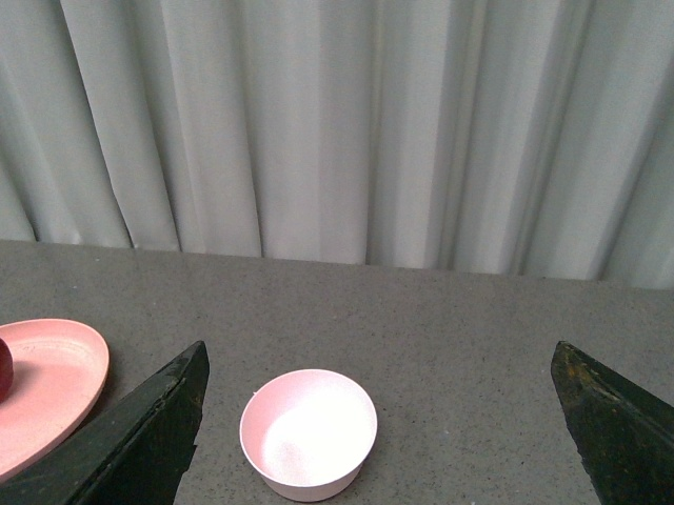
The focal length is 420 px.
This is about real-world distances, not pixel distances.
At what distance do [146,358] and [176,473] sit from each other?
470 mm

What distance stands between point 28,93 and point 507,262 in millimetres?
749

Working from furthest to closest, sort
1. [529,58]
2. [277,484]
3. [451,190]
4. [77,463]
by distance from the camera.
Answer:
[451,190]
[529,58]
[277,484]
[77,463]

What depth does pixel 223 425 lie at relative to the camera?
426 millimetres

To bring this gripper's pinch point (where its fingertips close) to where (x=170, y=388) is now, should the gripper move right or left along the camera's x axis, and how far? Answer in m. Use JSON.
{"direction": "left", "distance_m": 0.040}

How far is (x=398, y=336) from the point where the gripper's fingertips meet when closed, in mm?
447

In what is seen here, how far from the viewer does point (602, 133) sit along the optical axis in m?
0.56

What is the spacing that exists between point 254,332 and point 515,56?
1.602 feet

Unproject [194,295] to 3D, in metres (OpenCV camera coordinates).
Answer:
(-0.209, 0.055, 0.611)

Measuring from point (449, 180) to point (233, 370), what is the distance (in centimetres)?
40.8

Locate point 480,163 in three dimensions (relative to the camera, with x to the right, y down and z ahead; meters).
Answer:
(0.213, -0.140, 0.623)

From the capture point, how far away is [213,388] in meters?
0.47

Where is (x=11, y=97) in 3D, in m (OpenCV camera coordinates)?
(-0.468, -0.230, 0.596)

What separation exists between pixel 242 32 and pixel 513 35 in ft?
1.13

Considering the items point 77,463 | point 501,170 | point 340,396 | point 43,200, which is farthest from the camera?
point 43,200

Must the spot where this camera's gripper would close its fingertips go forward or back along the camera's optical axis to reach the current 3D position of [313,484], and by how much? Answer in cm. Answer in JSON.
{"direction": "forward", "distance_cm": 23.3}

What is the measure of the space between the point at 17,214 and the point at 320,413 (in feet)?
2.14

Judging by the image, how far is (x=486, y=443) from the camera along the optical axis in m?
0.40

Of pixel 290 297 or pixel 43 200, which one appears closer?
pixel 290 297

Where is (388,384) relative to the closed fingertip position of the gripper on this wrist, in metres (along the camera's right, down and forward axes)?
(0.049, 0.120, 0.368)

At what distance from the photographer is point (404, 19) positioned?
0.52 meters

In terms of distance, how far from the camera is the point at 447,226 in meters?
0.68

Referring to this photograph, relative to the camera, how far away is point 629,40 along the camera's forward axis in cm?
50.6

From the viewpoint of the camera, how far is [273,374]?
483 millimetres

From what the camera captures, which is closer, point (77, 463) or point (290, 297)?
point (77, 463)

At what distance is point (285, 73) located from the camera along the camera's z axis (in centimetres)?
54.6

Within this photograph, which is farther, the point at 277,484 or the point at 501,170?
the point at 501,170
